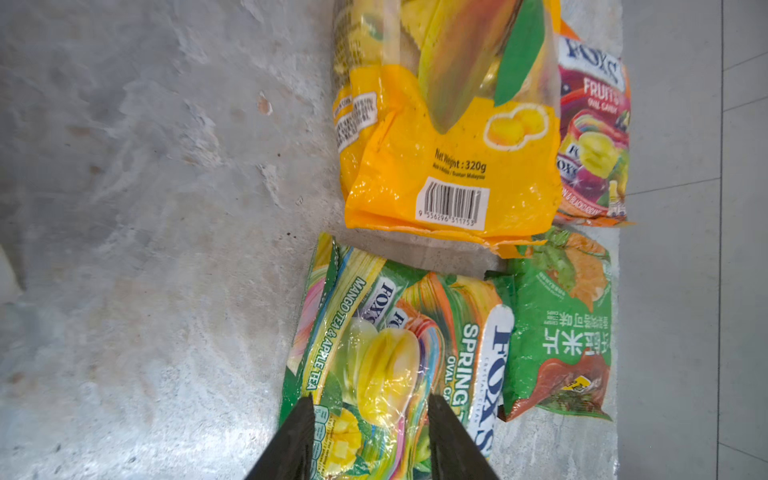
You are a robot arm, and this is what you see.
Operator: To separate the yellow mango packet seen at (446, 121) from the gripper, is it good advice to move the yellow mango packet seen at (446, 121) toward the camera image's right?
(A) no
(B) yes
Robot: B
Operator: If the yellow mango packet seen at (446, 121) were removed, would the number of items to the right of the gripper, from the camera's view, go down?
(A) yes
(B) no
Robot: A
